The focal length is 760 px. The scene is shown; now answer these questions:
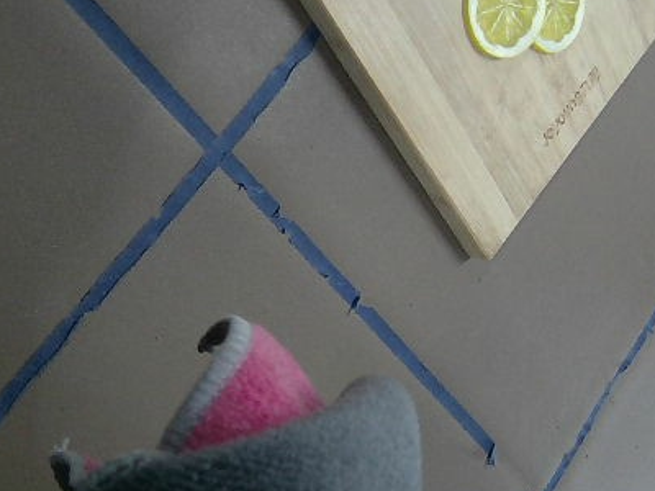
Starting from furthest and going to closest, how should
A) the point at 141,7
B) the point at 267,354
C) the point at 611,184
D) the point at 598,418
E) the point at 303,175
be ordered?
the point at 598,418 > the point at 611,184 > the point at 303,175 > the point at 141,7 > the point at 267,354

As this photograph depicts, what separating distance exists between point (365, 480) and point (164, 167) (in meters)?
0.250

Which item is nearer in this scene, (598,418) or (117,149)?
(117,149)

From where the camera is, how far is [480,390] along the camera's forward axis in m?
0.529

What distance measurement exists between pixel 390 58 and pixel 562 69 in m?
0.147

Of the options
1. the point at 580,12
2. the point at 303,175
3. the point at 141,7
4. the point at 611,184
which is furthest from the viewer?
the point at 611,184

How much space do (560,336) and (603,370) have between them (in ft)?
0.233

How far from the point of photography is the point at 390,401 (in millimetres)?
176

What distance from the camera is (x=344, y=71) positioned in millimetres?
425

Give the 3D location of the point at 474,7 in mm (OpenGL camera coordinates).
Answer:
(84, 137, -451)

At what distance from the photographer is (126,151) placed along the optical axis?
0.359 m

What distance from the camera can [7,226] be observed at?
13.07 inches

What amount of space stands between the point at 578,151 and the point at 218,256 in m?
0.294

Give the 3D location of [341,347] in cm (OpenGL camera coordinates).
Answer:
(0.8, -6.1, -45.0)

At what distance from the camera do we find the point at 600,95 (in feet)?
1.764

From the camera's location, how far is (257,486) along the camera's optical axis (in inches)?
5.48

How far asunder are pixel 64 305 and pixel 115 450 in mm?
80

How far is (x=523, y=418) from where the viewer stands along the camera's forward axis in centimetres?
56.2

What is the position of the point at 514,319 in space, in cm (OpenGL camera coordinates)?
(13.3, -5.3, -54.0)

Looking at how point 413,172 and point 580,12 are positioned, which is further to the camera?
point 580,12

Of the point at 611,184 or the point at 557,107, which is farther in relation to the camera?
the point at 611,184

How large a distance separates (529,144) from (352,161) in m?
0.136

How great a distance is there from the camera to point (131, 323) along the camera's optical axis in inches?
14.60
